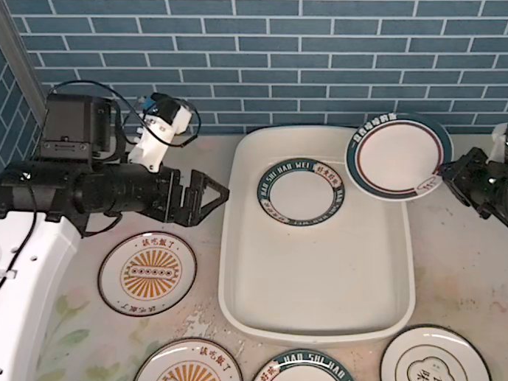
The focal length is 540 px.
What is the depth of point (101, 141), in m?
0.59
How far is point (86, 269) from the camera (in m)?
1.00
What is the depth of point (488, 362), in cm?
90.0
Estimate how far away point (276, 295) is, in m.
0.97
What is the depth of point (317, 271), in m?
1.01
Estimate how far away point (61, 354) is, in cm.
91.5
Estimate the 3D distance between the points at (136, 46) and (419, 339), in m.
0.77
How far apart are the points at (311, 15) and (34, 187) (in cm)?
68.6
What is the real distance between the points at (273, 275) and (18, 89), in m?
0.66
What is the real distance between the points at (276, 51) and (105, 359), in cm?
65.6
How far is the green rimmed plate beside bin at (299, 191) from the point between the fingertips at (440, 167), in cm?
33.2
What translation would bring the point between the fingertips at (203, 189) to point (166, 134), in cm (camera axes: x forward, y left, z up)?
-8.0, 3.1, 6.6
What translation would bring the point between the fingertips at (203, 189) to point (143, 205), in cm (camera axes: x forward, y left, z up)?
-10.0, 5.4, -1.9
